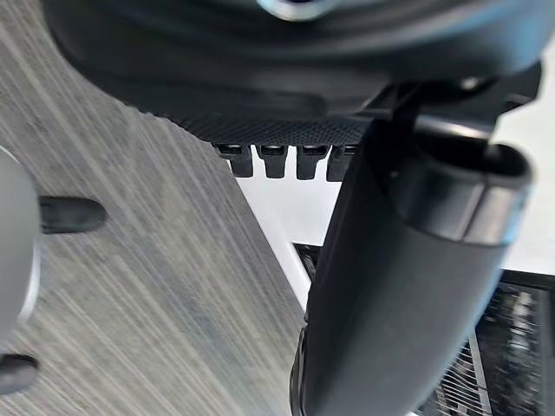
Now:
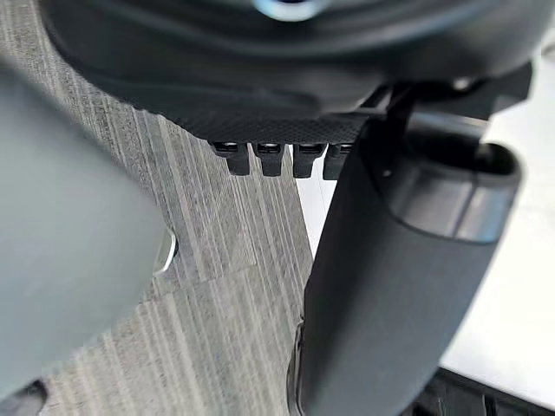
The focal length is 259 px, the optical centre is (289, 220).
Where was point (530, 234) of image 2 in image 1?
hidden
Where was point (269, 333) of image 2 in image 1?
[220, 263]
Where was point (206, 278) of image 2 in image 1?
[146, 233]
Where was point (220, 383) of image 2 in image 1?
[189, 312]
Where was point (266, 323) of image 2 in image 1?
[216, 256]
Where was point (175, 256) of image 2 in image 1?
[106, 219]
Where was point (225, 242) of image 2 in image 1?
[153, 197]
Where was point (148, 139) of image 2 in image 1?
[30, 110]
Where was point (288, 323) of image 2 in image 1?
[235, 251]
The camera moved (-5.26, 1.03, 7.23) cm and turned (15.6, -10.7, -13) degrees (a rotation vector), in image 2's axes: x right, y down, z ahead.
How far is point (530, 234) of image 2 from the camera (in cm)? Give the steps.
In image 1: hidden, so can't triangulate
Depth: about 27.6 cm
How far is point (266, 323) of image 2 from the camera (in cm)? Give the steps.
In image 1: (216, 256)
Lens distortion: small
With the camera's turn undone = (216, 256) rotated by (-15.6, 10.7, 13) degrees = (248, 316)
Shift in x = 248 - 266 = -18 px
Pixels from centre = 248 - 289 = -41 px
Depth = (focal length * move right - pixels from centre * move ahead) / shift = (259 * (-5.26) - (-41) * 7.23) / (-18) = (-1362.34 - (-296.43)) / (-18) = -1065.91 / (-18) = 59.2 cm
